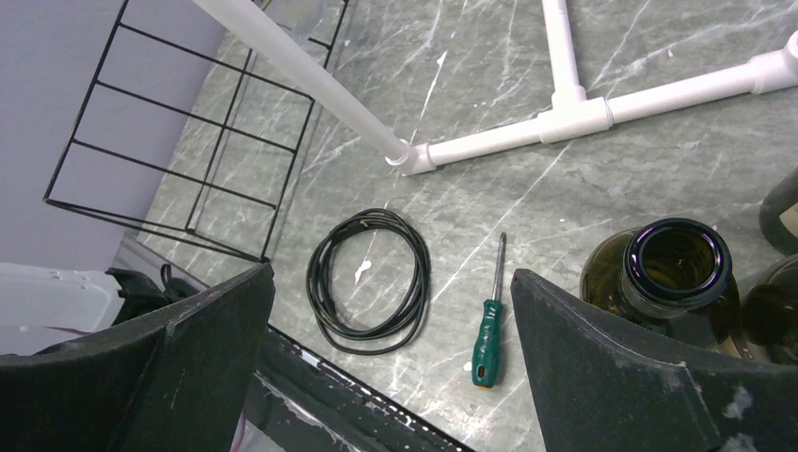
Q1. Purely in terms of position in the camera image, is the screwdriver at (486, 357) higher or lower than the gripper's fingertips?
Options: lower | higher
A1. lower

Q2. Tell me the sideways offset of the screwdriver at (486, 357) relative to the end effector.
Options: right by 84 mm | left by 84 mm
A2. right by 84 mm

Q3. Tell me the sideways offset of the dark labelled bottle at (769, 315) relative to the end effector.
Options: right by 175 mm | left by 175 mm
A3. right by 175 mm

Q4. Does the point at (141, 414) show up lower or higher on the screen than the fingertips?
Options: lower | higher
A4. lower

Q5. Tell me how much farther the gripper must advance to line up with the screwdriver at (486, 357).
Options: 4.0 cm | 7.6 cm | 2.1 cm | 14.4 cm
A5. 7.6 cm

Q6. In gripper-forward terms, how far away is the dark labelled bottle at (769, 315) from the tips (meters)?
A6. 0.007 m

